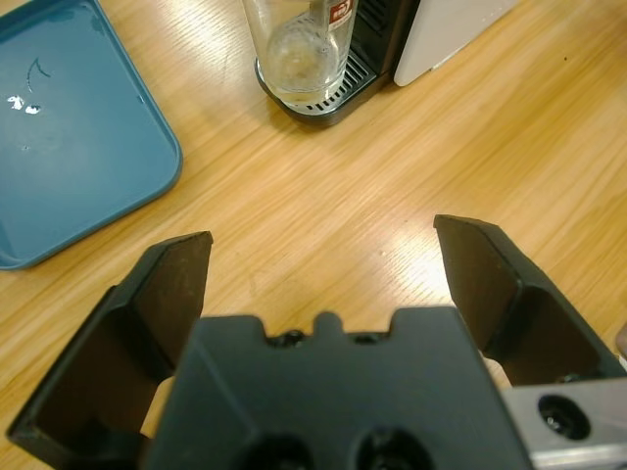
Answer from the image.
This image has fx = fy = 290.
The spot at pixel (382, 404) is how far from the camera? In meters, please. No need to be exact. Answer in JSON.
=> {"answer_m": 0.04}
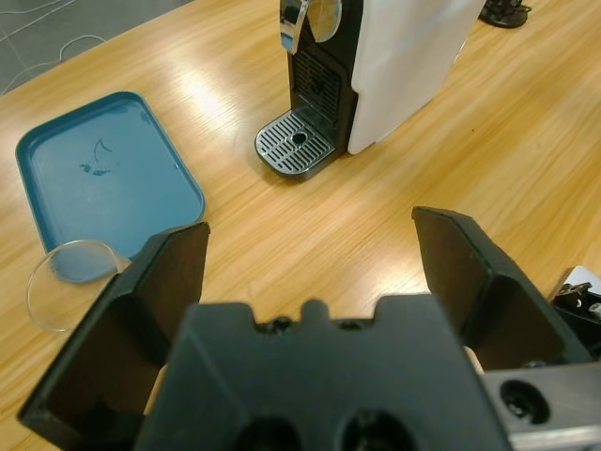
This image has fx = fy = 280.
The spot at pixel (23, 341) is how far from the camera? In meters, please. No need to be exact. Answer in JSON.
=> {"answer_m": 0.27}
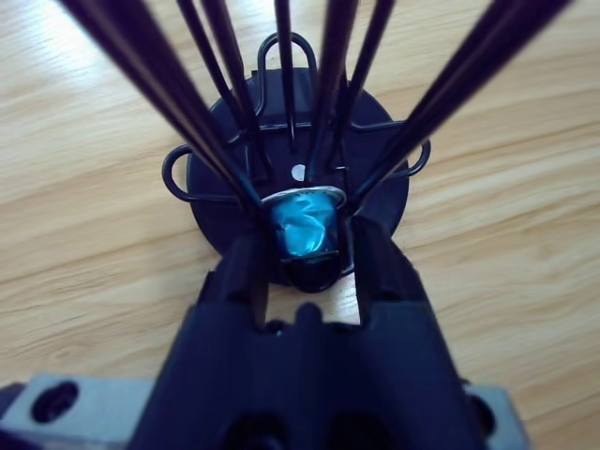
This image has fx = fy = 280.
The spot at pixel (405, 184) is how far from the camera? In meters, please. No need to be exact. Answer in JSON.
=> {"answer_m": 0.14}
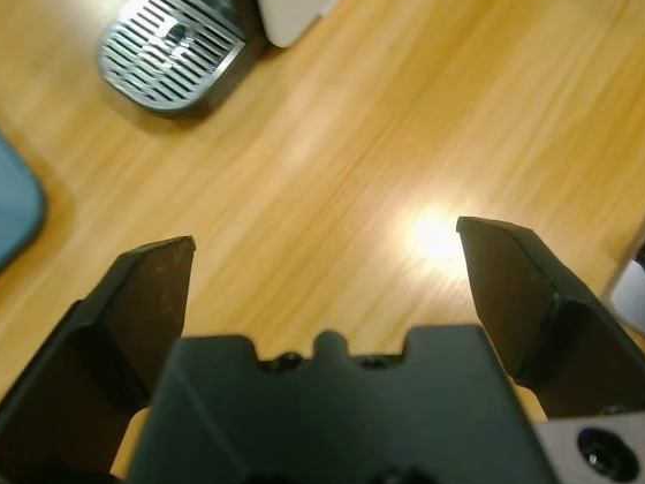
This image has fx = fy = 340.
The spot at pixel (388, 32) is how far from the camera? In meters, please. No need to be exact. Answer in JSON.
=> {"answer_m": 0.26}
